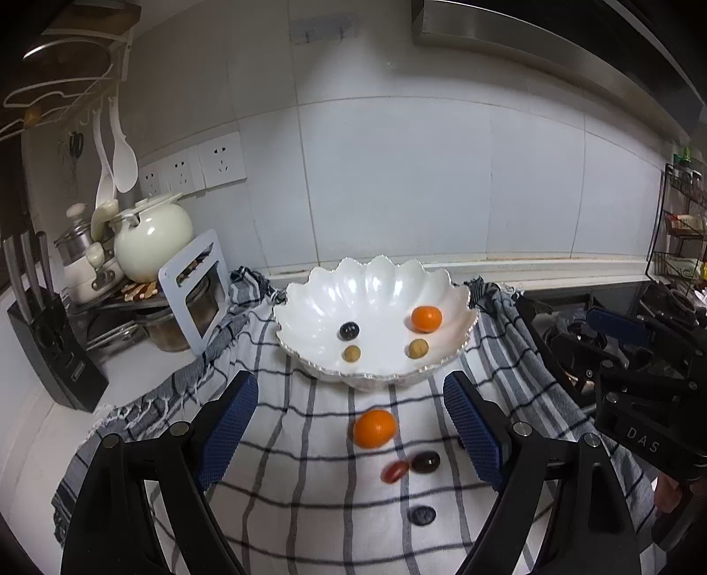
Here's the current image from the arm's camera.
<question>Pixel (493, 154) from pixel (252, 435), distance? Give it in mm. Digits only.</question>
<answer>576</answer>
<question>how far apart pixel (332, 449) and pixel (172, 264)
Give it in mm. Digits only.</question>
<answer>314</answer>
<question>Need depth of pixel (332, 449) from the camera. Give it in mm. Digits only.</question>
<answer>260</answer>
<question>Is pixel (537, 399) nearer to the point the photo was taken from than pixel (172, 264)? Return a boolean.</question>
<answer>True</answer>
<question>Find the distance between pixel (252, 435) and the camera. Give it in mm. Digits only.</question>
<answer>278</answer>
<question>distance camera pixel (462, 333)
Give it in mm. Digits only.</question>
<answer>329</answer>
